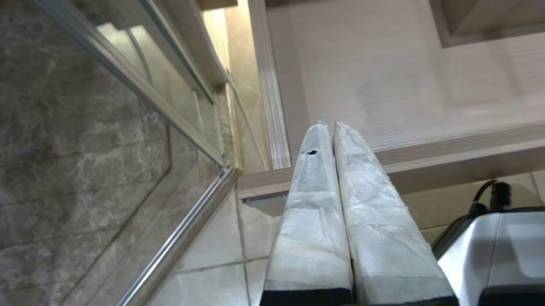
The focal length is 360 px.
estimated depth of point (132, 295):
59.6 centimeters
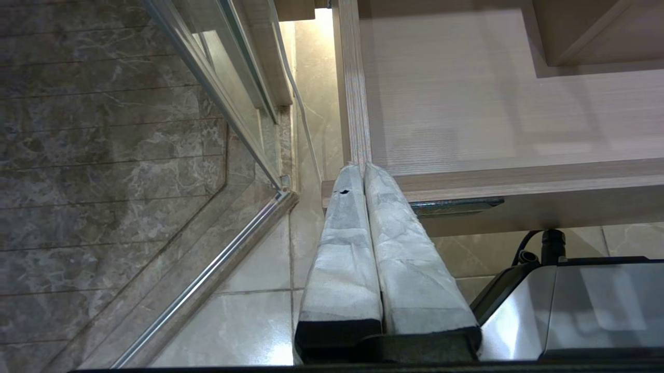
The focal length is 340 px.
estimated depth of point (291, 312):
55.7 centimeters
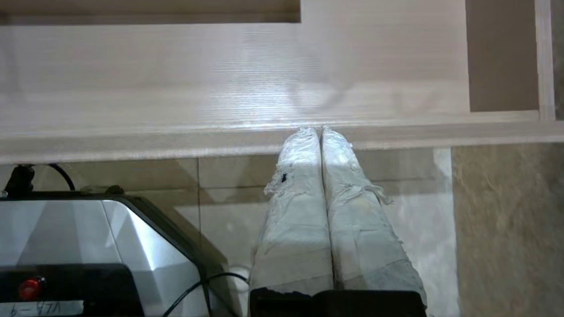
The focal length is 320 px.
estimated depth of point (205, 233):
68.4 centimeters
